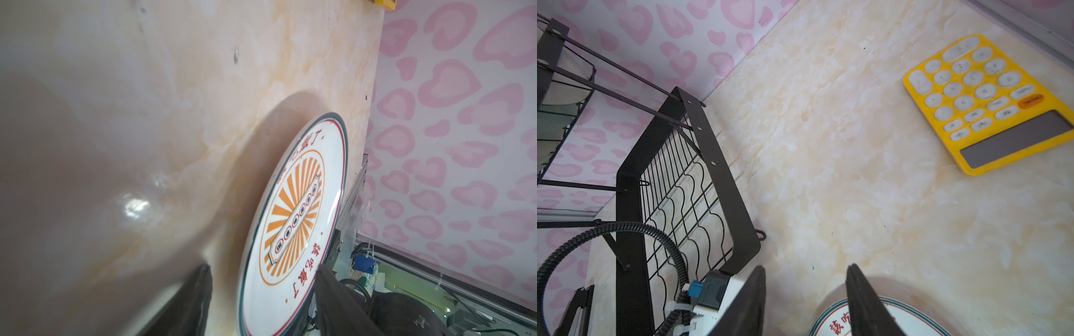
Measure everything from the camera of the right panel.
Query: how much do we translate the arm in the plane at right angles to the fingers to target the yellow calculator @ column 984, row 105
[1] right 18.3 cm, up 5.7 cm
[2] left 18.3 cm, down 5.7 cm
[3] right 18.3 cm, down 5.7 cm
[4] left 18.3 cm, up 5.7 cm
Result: 1
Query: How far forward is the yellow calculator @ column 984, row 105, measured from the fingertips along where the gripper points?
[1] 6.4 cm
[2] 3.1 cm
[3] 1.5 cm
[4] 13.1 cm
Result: 4
